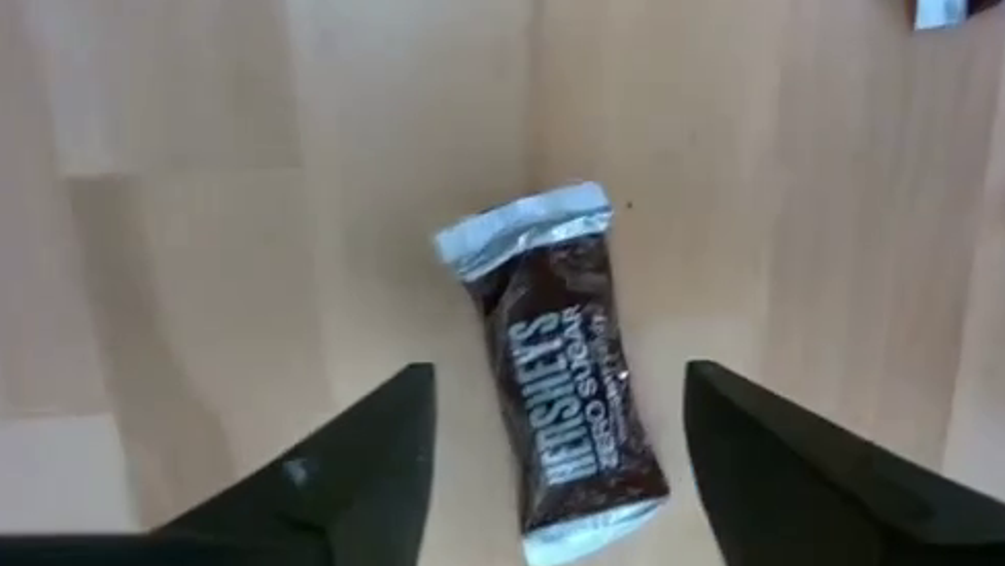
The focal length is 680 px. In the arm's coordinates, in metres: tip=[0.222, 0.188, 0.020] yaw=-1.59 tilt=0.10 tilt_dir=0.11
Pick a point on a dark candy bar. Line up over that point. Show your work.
Dark candy bar: at (569, 441)
Spot straight below the gripper: (573, 369)
Offset right in the image ≈ 0.000 m
Offset up in the image ≈ -0.014 m
Image right, in the arm's axes = (cos(yaw), sin(yaw)) = (cos(-1.59), sin(-1.59)) = (-0.019, -1.000)
Image up, in the arm's axes = (-sin(yaw), cos(yaw)) = (1.000, -0.019)
Move = offset right · image right + offset up · image up = 0.000 · (-0.019, -1.000) + (-0.014) · (1.000, -0.019) = (-0.014, 0.000) m
New position = tip + move = (0.222, 0.188) + (-0.014, 0.000) = (0.208, 0.188) m
Distance to move = √((-0.014)² + 0.000²) = 0.014 m
Lined up before moving (within 0.02 m)? 0.014 < 0.02, so yes
